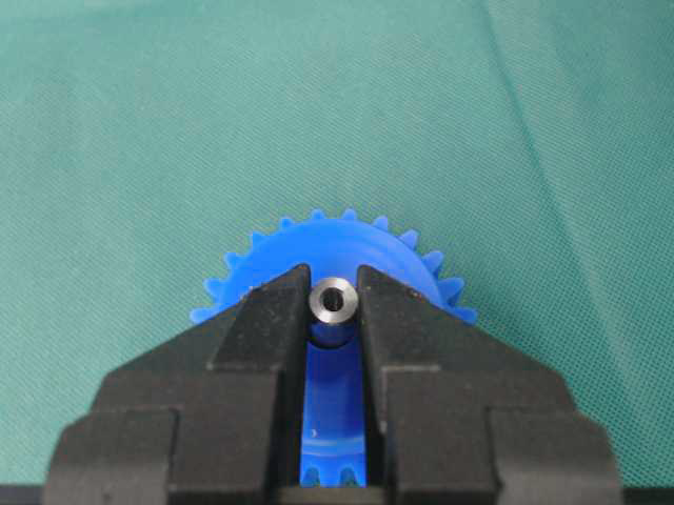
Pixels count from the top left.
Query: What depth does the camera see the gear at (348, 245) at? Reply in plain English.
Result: Measured from the camera, the gear at (348, 245) is 7.1 inches away.
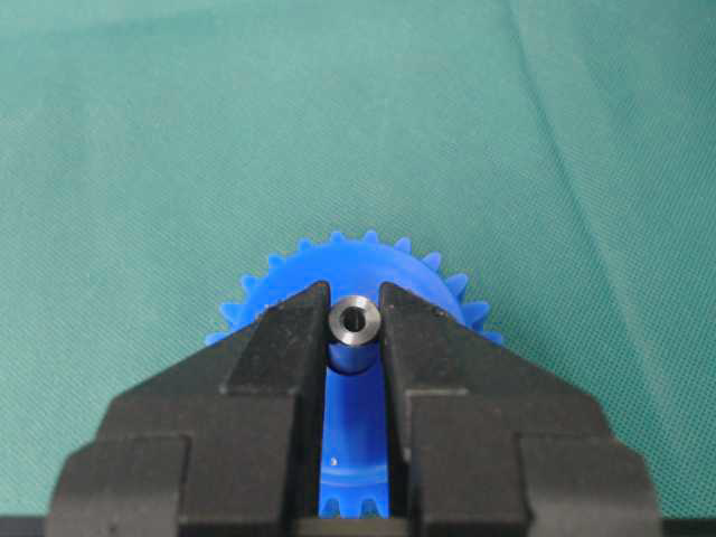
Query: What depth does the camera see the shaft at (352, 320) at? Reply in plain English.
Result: Measured from the camera, the shaft at (352, 320) is 6.4 inches away.
